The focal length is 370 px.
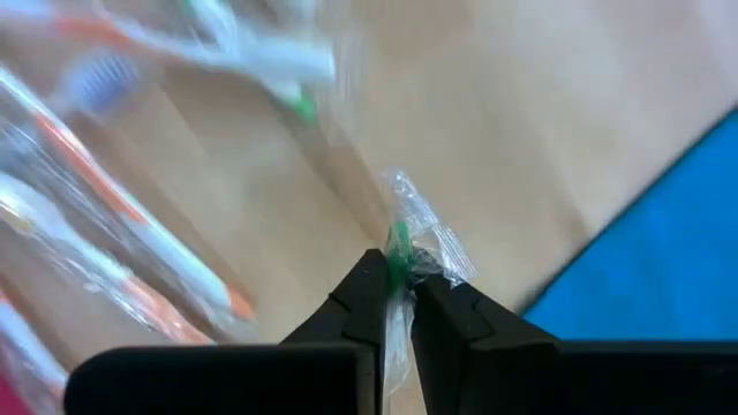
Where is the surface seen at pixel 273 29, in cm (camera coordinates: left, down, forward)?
(3.8, -7.2, 15.5)

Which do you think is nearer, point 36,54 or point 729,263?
point 36,54

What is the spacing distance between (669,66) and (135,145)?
9.44 inches

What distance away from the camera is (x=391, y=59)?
0.531 ft

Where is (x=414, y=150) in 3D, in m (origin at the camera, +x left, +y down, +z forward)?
(-0.022, -0.024, 0.168)

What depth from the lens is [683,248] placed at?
178 millimetres

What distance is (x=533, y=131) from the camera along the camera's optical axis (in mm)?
169

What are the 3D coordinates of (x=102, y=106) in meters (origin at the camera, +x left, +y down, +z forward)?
(0.112, -0.041, 0.158)

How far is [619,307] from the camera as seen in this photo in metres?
0.18

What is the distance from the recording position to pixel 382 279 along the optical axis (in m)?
0.08

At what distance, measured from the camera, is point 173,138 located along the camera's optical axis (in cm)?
16.3

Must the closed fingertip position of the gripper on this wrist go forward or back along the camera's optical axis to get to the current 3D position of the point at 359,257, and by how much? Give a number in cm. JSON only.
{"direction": "forward", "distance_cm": 6.6}

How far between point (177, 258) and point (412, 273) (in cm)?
12.3

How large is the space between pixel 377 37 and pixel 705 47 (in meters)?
0.15

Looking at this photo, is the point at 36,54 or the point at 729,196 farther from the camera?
the point at 729,196

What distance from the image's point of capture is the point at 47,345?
173mm

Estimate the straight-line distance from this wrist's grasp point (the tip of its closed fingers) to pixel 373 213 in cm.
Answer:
6.5

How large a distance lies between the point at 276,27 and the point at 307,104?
33 mm

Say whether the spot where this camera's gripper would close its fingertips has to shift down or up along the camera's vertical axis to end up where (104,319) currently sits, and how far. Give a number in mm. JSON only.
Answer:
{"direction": "down", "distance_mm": 35}

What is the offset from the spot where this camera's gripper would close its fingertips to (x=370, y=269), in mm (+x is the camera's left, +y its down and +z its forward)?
(9, -3, -19)

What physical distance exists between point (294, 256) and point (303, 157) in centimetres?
4.6

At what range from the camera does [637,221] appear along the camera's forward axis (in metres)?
0.18

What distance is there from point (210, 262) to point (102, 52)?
0.10 metres

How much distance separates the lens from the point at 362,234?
0.17 metres
